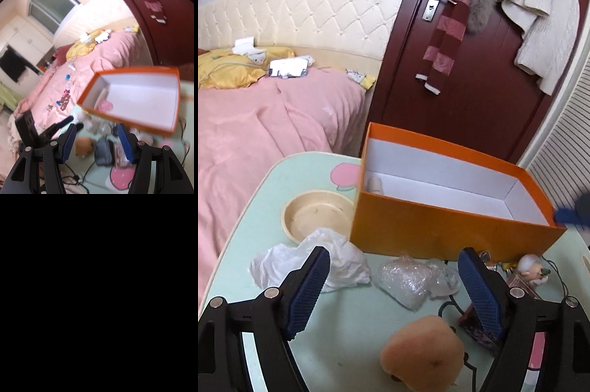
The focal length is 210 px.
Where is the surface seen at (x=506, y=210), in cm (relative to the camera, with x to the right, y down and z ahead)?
(17.9, 2.3, 29.8)

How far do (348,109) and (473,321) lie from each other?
59.7 centimetres

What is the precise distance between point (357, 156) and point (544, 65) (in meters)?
1.01

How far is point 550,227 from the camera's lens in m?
0.17

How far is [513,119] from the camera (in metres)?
0.85

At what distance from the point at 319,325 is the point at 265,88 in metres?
0.69

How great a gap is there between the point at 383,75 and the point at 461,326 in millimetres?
894

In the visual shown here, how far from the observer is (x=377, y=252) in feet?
0.59

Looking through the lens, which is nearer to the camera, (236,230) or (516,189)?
(236,230)

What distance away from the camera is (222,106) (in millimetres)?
395

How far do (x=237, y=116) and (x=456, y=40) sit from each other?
0.75 metres

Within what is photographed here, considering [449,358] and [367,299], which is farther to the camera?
[367,299]

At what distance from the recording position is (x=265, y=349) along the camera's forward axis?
0.04 meters

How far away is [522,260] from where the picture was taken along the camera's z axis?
0.607 ft

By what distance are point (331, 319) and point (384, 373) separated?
0.179 ft

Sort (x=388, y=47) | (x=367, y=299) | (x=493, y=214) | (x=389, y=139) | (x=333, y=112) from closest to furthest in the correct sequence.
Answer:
(x=367, y=299), (x=389, y=139), (x=493, y=214), (x=333, y=112), (x=388, y=47)

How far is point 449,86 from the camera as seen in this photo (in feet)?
2.60

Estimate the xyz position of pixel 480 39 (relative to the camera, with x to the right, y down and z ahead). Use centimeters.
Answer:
(35.7, -64.6, 63.4)

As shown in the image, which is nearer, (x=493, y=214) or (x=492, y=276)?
(x=492, y=276)

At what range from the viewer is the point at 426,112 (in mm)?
886

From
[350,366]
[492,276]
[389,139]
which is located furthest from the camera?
[389,139]

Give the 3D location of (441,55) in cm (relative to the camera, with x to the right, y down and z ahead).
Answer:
(17.8, -52.1, 63.6)

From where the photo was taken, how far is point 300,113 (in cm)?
41.5
